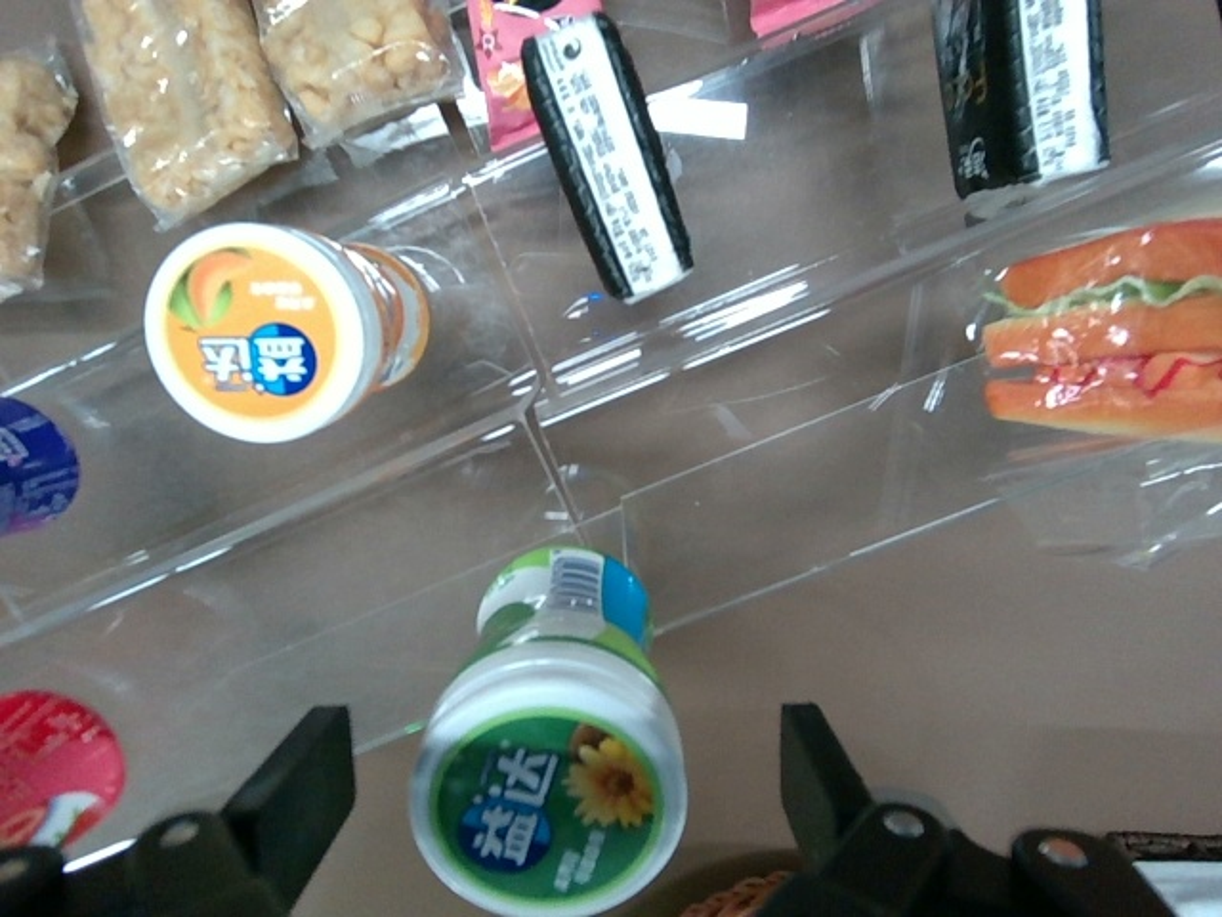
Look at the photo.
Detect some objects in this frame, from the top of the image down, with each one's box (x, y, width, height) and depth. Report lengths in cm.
bag of peanuts: [254, 0, 210, 149]; 27.2 cm
pink snack package: [468, 0, 135, 151]; 26.2 cm
bag of peanuts: [73, 0, 225, 229]; 28.7 cm
black packaged snack: [934, 0, 175, 199]; 19.8 cm
black packaged snack: [523, 13, 170, 291]; 19.6 cm
wrapped sandwich: [983, 220, 239, 221]; 16.7 cm
orange and white bottle: [145, 224, 285, 219]; 18.2 cm
blue lid container: [0, 397, 80, 138]; 25.2 cm

